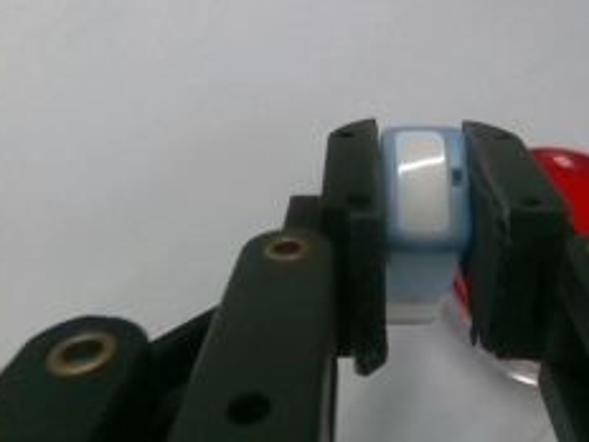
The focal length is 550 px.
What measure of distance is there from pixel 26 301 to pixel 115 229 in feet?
0.109

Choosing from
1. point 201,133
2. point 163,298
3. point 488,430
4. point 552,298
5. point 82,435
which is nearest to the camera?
point 82,435

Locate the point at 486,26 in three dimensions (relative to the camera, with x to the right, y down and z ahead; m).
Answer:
(0.083, -0.084, 0.228)

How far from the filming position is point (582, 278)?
0.068 meters

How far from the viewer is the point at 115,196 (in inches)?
7.88

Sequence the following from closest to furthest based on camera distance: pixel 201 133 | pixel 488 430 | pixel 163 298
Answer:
pixel 488 430 → pixel 163 298 → pixel 201 133

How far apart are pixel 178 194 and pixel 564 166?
0.132m

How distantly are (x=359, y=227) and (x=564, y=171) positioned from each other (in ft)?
0.394

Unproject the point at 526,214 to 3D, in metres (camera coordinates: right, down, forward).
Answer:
(0.035, -0.001, 0.079)

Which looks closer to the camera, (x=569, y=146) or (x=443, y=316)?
(x=443, y=316)

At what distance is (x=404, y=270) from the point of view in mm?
105

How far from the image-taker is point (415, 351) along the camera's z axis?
161mm

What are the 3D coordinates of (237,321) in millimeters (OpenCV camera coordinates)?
(-6, 12, 67)

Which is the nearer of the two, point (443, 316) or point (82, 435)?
point (82, 435)

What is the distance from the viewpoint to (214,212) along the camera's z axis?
193 mm

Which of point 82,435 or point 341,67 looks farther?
point 341,67

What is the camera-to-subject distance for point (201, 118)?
0.706 ft

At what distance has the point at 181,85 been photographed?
8.84 inches

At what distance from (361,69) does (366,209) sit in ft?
0.481

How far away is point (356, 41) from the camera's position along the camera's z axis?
0.752 ft

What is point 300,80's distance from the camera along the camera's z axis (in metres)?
0.221

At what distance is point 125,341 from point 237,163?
0.140 m

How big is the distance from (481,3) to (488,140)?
0.163 meters
